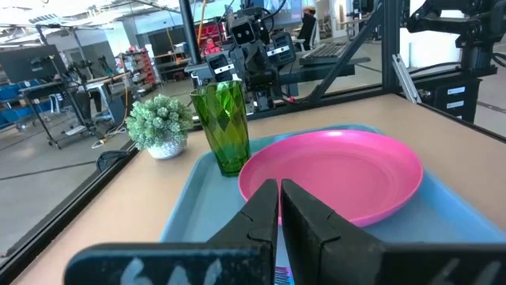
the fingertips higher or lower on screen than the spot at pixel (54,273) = higher
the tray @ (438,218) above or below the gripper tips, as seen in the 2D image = below
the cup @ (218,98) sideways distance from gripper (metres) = left 0.071
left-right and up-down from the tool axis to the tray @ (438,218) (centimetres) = right 19.0; down 11.6
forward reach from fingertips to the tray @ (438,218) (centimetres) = 13.8
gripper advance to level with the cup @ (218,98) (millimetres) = 321
